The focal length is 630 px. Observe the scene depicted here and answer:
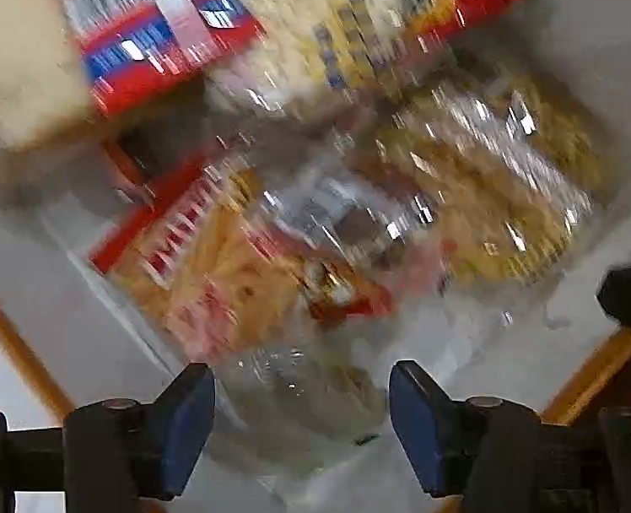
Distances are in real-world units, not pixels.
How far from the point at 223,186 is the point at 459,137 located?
0.292ft

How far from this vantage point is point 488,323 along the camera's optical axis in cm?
24.6

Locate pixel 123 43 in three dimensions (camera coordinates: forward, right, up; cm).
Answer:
(19.3, -6.3, 7.0)

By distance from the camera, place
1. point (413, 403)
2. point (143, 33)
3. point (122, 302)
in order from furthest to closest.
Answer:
1. point (122, 302)
2. point (143, 33)
3. point (413, 403)

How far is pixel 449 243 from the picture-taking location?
21.9 cm

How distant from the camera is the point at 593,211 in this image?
0.227m

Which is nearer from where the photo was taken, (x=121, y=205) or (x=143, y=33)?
(x=143, y=33)

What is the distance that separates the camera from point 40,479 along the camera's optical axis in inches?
3.54

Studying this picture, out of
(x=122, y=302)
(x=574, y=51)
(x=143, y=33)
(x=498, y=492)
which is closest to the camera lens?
(x=498, y=492)

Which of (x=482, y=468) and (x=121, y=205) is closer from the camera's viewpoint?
(x=482, y=468)

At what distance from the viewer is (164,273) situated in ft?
0.725

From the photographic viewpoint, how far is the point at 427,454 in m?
0.110

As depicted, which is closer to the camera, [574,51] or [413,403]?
[413,403]

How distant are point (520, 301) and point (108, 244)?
16.6 centimetres

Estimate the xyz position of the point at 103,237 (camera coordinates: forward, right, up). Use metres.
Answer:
(0.252, -0.088, 0.007)

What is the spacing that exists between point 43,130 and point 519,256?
0.563 feet

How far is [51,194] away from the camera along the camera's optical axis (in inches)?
9.91

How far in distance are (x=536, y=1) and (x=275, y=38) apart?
0.102 metres

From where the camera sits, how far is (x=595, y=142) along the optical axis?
0.236m

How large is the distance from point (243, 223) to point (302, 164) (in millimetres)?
29

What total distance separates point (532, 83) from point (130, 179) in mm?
162

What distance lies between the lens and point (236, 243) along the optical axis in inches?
8.39

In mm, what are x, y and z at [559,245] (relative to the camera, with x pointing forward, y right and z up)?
(224, 91, 4)
